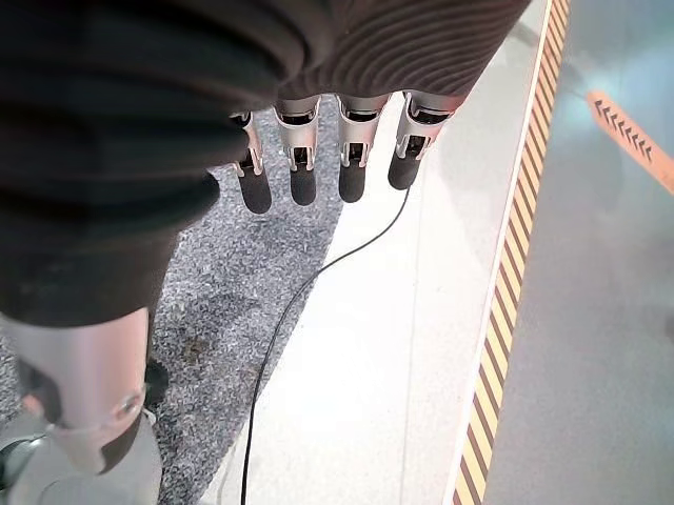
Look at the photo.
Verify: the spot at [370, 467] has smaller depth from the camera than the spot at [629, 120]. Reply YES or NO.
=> YES
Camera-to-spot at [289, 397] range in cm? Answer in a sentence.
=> I'd say 53.5 centimeters.
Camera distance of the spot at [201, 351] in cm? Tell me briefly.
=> Around 48.7 centimeters.
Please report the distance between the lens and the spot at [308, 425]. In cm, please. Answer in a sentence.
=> It's roughly 54.2 centimeters from the lens.
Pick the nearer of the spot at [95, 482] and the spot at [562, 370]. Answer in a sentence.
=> That would be the spot at [95, 482].
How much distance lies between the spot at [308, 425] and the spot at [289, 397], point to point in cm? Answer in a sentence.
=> My estimate is 5.7 centimeters.
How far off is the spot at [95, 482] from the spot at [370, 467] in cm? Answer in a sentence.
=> It's about 49.4 centimeters.
